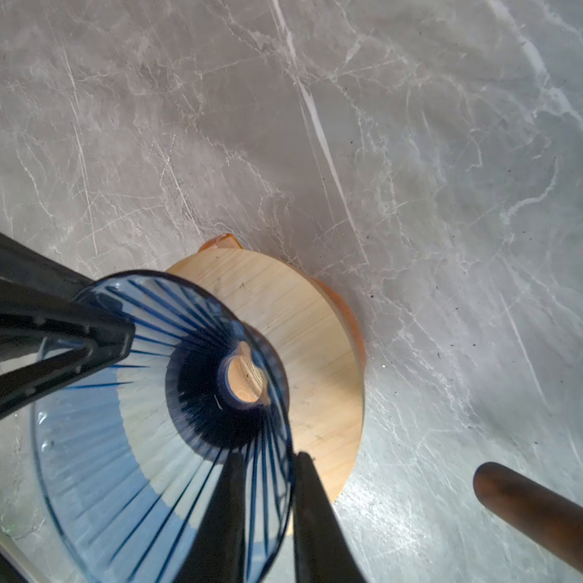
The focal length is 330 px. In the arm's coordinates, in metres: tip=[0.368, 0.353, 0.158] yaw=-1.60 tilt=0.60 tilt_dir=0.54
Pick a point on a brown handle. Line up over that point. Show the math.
Brown handle: pixel (574, 533)
Where the gripper would land: (304, 418)
Error right in the image ≈ 0.098 m
Error up in the image ≈ -0.038 m
Image right, in the arm's axes = (cos(yaw), sin(yaw)) = (cos(-1.60), sin(-1.60)) = (-0.029, -1.000)
Image up, in the arm's axes = (-sin(yaw), cos(yaw)) = (1.000, -0.029)
Move = error right × image right + error up × image up = 0.098 × (-0.029, -1.000) + (-0.038) × (1.000, -0.029) = (-0.041, -0.097) m
Goal = tip + move = (0.368, 0.353) + (-0.041, -0.097) = (0.327, 0.256) m
Distance to move = √((-0.041)² + (-0.097)²) = 0.105 m
Lined up to begin with (within 0.02 m)? 0.105 ≥ 0.02, so no
